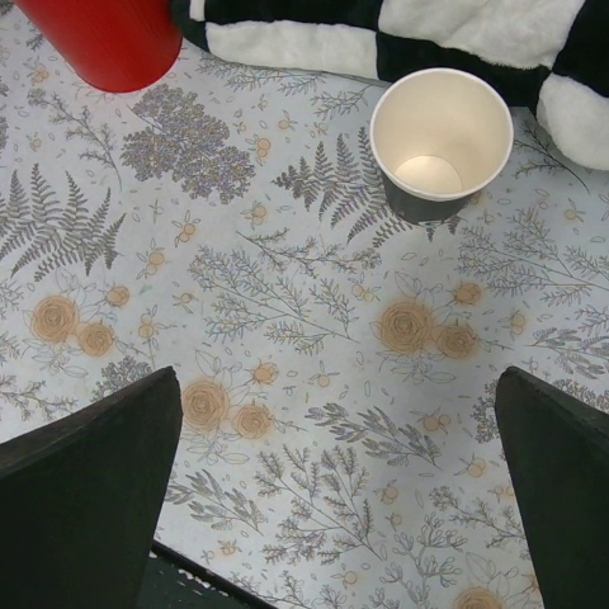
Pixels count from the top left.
Q1. can u tell if the red cup @ (116, 37) is left or right of gripper
Return JSON.
A1. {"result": "left"}

Q2. Given the gripper's current pointing direction, how far ahead of the fingertips is the red cup @ (116, 37) in cm? Return JSON.
A2. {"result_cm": 35.4}

